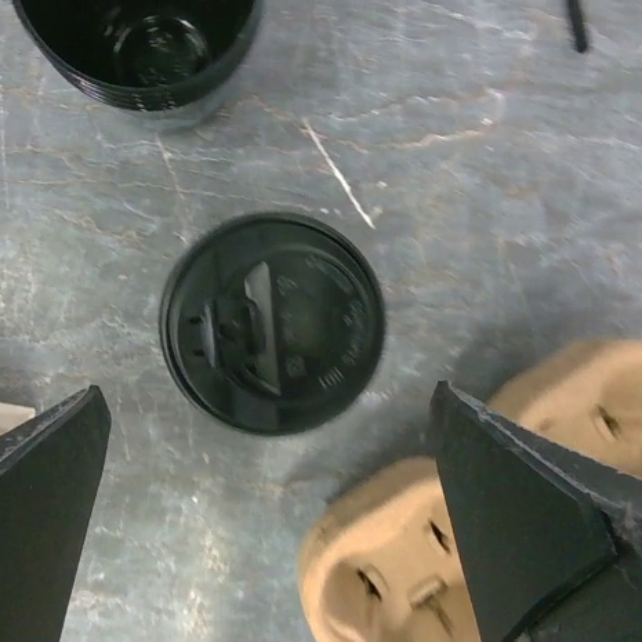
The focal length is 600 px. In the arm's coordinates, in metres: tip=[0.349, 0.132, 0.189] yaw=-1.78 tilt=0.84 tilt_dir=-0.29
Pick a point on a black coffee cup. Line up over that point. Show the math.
Black coffee cup: at (149, 54)
Going straight down, the gripper lands at: (252, 367)
Offset right in the picture ≈ -0.045 m
Offset up in the picture ≈ 0.147 m
Picture right, in the arm's axes = (cos(yaw), sin(yaw)) = (cos(-1.78), sin(-1.78)) = (-0.208, -0.978)
Picture up, in the arm's axes = (-sin(yaw), cos(yaw)) = (0.978, -0.208)
Move = offset right * picture right + offset up * picture up = -0.045 * (-0.208, -0.978) + 0.147 * (0.978, -0.208) = (0.153, 0.013) m
New position = tip + move = (0.349, 0.132) + (0.153, 0.013) = (0.502, 0.145) m
Distance to move = sqrt(0.153^2 + 0.013^2) = 0.154 m
Lined up already (within 0.02 m)? 0.154 >= 0.02, so no
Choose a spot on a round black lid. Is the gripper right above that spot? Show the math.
Round black lid: at (271, 309)
Going straight down, the gripper lands at: (252, 367)
Offset right in the picture ≈ 0.008 m
Offset up in the picture ≈ 0.022 m
Picture right, in the arm's axes = (cos(yaw), sin(yaw)) = (cos(-1.78), sin(-1.78)) = (-0.208, -0.978)
Picture up, in the arm's axes = (-sin(yaw), cos(yaw)) = (0.978, -0.208)
Move = offset right * picture right + offset up * picture up = 0.008 * (-0.208, -0.978) + 0.022 * (0.978, -0.208) = (0.020, -0.012) m
New position = tip + move = (0.349, 0.132) + (0.020, -0.012) = (0.369, 0.120) m
Distance to move = sqrt(0.020^2 + (-0.012)^2) = 0.023 m
Lined up (within 0.02 m)? 0.023 >= 0.02, so no
